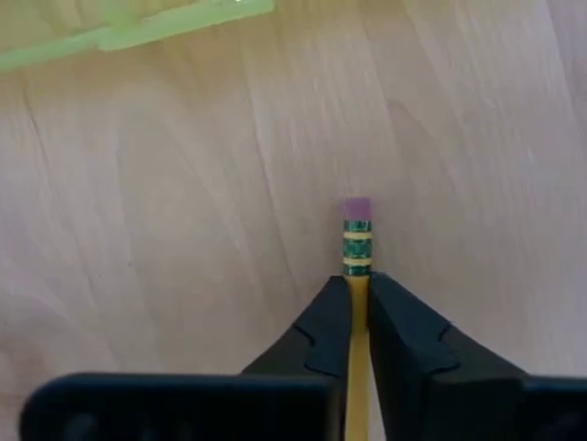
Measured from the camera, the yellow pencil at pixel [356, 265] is 9.2cm away.
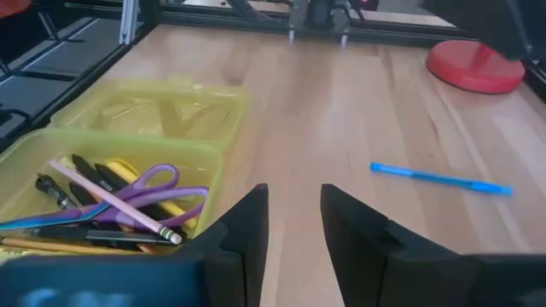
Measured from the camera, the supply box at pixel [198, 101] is 41.0cm away.
